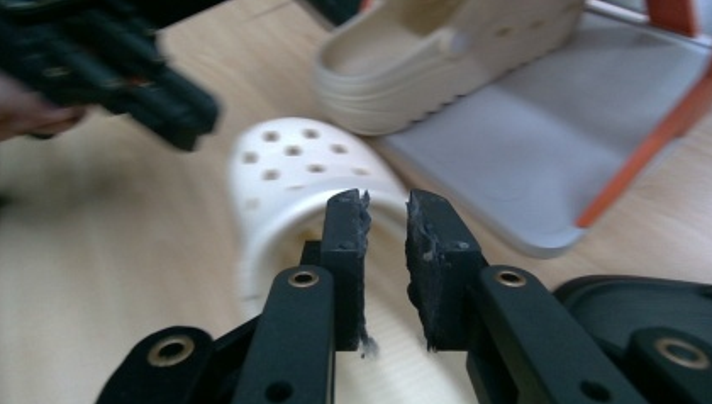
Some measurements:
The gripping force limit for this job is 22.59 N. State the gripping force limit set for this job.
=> The gripping force limit is 22.59 N.
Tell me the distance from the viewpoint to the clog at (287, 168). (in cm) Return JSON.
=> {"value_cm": 20.1}
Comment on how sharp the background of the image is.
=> The background is soft and blurry.
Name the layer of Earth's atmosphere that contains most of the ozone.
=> Most of the ozone is found in the stratosphere.
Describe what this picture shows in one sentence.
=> A dark two-fingered gripper is held over a pale clog with holes in its top, with a second clog resting on a grey surface with orange-red supports and another dark mechanical part at the upper left.
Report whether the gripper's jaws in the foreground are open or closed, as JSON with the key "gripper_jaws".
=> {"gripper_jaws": "open"}
